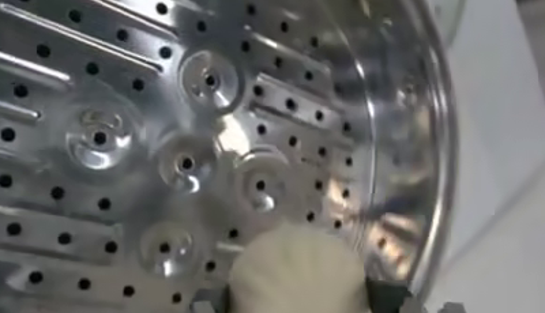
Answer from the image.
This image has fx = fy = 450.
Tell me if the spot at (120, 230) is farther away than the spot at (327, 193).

no

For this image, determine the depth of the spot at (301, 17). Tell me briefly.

Estimated at 12.1 inches.

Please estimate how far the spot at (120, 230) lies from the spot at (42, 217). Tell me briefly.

Somewhere around 1.6 inches.

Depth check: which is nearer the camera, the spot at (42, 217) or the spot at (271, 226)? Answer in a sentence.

The spot at (42, 217) is closer to the camera.

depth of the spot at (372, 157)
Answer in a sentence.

That's 13.1 inches.

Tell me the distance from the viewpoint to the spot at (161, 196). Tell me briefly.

About 10.4 inches from the camera.

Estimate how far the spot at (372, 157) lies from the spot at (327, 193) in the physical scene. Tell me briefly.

Just about 1.8 inches.

